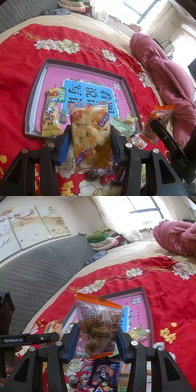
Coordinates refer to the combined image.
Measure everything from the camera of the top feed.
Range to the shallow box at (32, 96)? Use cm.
16.7 centimeters.

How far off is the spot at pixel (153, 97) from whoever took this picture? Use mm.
487 millimeters.

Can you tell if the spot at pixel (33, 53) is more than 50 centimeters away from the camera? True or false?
False.

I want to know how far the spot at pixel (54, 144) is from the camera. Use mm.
71 millimeters.

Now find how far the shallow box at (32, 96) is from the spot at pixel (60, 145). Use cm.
15.2 centimeters.

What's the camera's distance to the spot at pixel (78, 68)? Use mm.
297 millimeters.

